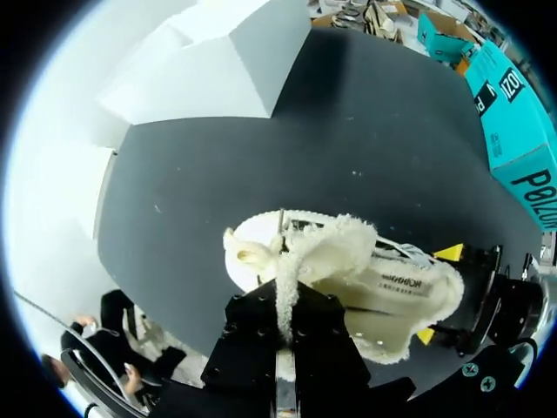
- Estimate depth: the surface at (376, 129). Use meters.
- 0.200m
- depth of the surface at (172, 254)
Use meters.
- 0.236m
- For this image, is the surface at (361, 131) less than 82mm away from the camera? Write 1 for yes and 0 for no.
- 0
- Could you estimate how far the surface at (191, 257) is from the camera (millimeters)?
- 228mm
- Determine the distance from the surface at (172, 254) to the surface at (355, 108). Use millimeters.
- 336mm
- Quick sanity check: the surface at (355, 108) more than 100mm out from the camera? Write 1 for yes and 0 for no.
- 1
